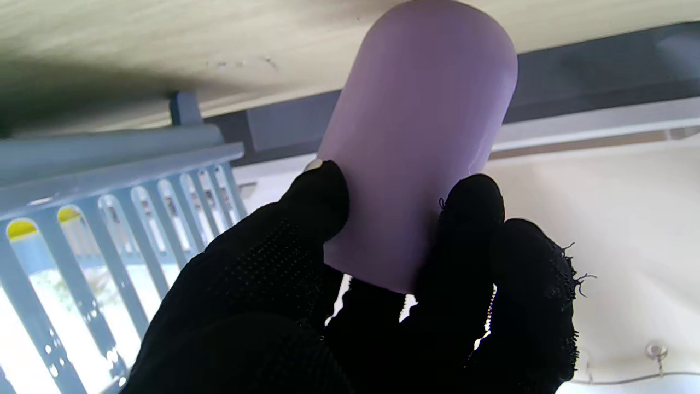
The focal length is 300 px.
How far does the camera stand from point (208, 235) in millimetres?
256

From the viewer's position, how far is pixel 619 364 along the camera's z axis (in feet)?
1.368

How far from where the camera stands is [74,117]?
28.0cm

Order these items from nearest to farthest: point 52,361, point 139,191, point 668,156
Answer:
point 52,361 → point 139,191 → point 668,156

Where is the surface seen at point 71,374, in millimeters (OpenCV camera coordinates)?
(-135, 86, 148)

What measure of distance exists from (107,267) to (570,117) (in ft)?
1.700

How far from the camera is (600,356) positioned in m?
0.425

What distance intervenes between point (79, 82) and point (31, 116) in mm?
114

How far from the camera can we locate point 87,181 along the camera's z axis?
0.158m

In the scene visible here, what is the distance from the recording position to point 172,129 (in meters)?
0.235

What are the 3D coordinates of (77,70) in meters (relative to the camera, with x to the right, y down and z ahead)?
(-0.145, -0.073, 0.164)

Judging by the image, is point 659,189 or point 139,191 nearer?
point 139,191

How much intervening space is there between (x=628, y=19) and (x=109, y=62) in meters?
0.432

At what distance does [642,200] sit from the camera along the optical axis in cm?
38.0

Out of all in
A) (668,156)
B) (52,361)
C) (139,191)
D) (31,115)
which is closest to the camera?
(52,361)

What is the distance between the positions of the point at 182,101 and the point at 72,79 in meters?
0.091

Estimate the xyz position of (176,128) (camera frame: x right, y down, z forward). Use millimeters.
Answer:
(-132, -60, 240)

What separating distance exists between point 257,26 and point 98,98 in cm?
16.7

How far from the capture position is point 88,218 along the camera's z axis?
0.548 ft

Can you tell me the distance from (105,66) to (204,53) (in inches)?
2.09

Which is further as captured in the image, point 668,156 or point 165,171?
point 668,156

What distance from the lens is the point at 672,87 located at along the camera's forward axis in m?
0.354

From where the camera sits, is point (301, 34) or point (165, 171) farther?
point (165, 171)
